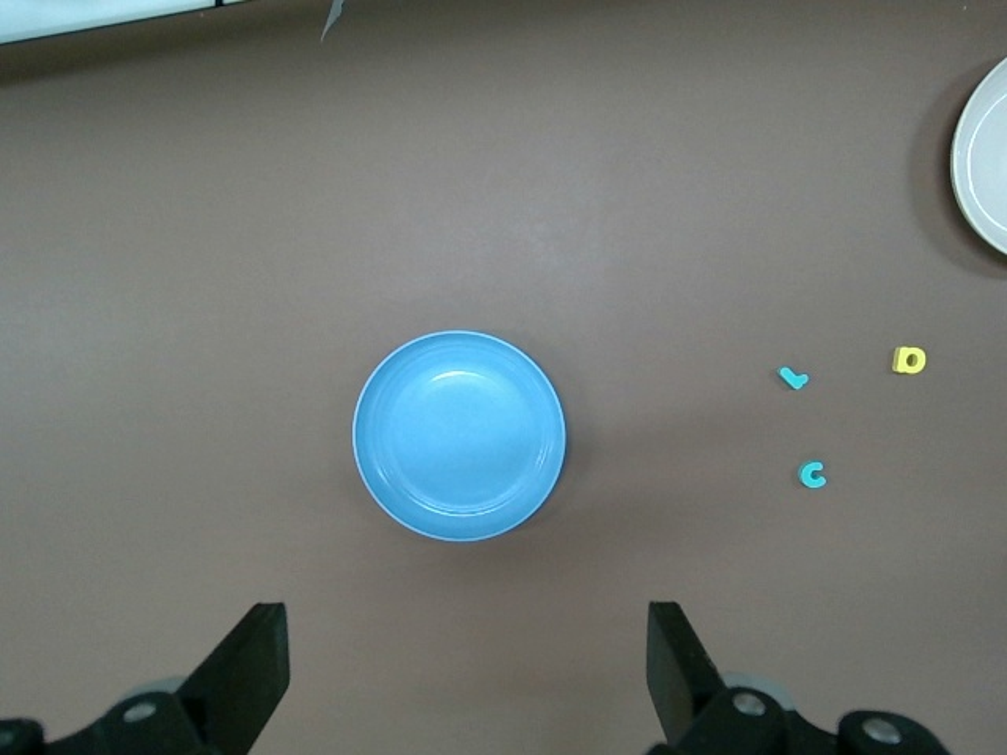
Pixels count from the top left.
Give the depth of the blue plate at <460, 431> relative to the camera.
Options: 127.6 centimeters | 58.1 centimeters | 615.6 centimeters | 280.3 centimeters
58.1 centimeters
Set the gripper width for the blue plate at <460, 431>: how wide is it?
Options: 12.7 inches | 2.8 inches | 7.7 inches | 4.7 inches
7.7 inches
